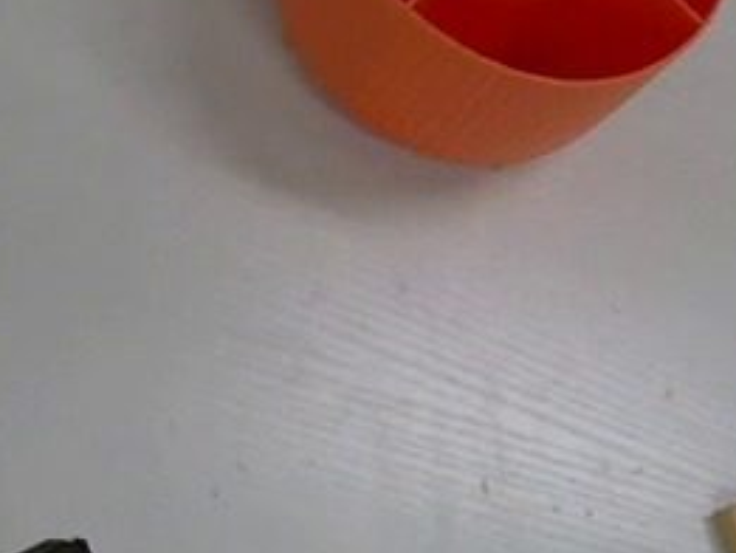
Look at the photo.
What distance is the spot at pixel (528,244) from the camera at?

Roughly 43.3 centimetres.

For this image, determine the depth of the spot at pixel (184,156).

Roughly 40.5 centimetres from the viewpoint.

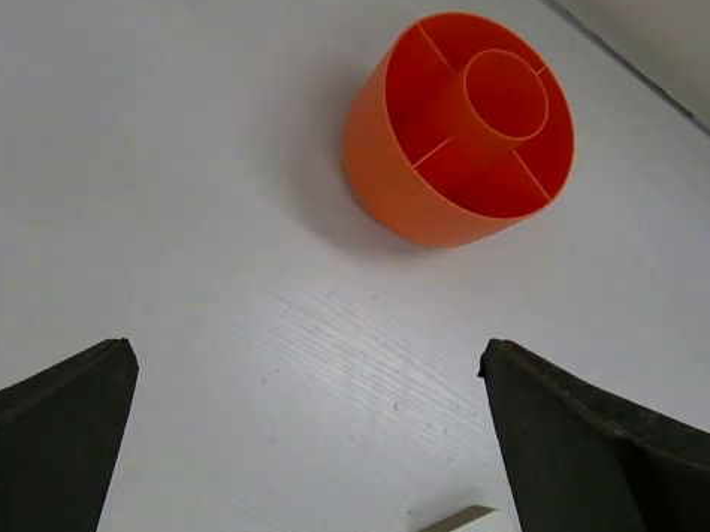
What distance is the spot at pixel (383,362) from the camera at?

Roughly 42.0 centimetres.

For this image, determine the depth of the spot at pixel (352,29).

Roughly 48.3 centimetres from the viewpoint.

